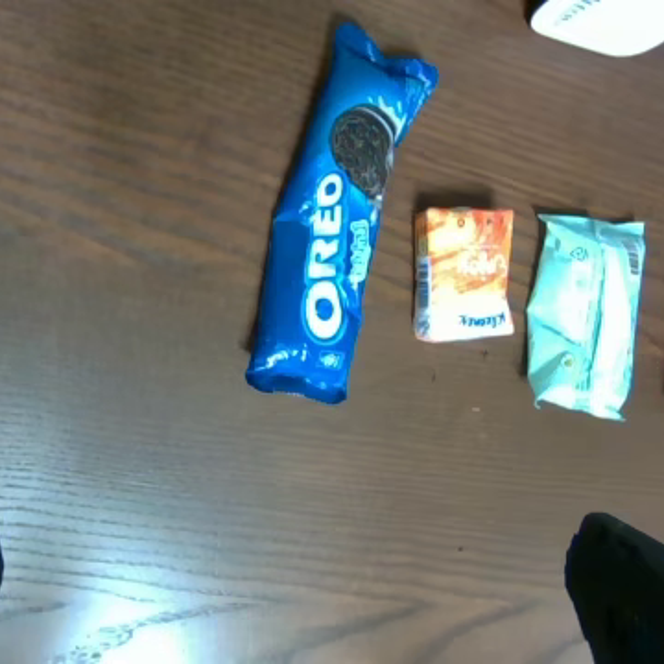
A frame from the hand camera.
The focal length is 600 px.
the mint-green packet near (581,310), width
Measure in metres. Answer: Probably around 0.07 metres.
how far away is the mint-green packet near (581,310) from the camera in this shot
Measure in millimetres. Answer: Maybe 360 millimetres.
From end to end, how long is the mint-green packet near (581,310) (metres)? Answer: Looks like 0.12 metres.
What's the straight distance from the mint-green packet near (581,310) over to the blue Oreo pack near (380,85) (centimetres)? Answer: My estimate is 18 centimetres.
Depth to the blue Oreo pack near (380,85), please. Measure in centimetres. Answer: Roughly 31 centimetres.
